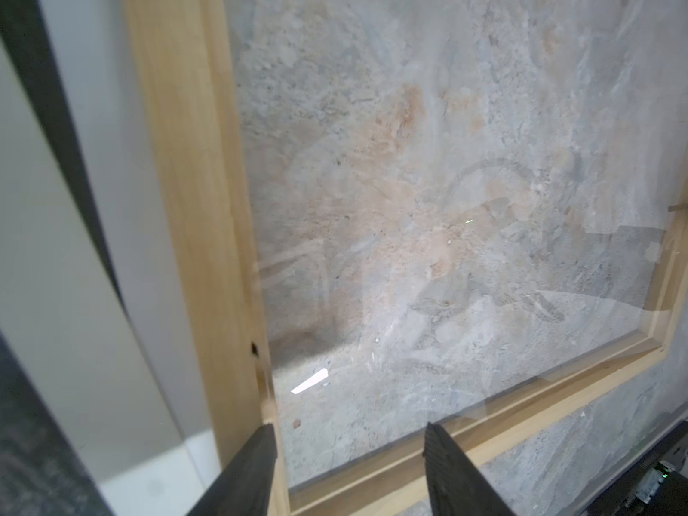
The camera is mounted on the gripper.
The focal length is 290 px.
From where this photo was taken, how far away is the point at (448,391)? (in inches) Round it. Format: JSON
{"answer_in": 6}

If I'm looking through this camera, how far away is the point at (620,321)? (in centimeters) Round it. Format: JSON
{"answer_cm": 22}

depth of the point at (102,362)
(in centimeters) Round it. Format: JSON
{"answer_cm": 9}

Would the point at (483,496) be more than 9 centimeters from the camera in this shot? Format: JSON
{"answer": false}

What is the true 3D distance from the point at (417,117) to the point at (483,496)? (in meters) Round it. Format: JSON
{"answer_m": 0.11}

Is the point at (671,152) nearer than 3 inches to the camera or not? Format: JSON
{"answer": false}

